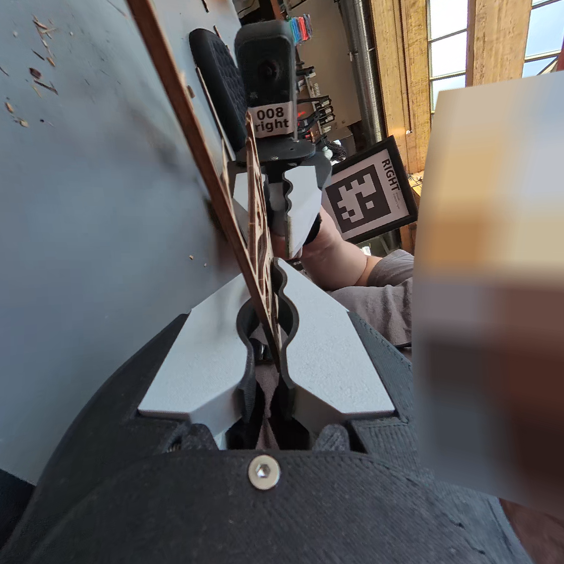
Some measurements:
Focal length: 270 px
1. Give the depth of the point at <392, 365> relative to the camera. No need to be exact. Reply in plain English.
The range from the camera to the point at <392, 365> is 8 cm.
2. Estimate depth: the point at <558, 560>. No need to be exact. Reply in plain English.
From where the picture was taken, the point at <558, 560> is about 19 cm away.
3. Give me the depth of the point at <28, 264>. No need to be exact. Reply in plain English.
The distance between the lens and the point at <28, 264> is 8 cm.
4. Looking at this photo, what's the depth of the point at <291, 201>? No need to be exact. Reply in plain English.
The camera depth at the point at <291, 201> is 18 cm.
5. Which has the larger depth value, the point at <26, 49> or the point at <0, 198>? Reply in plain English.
Ranking the point at <26, 49> and the point at <0, 198> by depth, the farther comes out as the point at <26, 49>.
